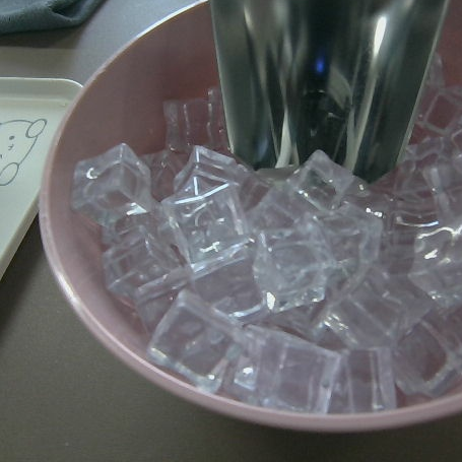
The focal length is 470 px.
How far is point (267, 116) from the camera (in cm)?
19.1
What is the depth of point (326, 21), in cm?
16.1
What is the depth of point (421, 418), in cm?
10.3
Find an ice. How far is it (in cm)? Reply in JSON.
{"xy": [112, 182], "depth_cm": 18.5}
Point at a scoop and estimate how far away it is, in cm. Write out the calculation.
Position in the image: (324, 56)
Opposite edges: (220, 77), (423, 77)
Span in pixels = 423 − 220 = 203 px
Real span ≈ 7.8 cm
Depth = focal length × real span / span in pixels = 470 × 7.8 / 203 = 18.1 cm
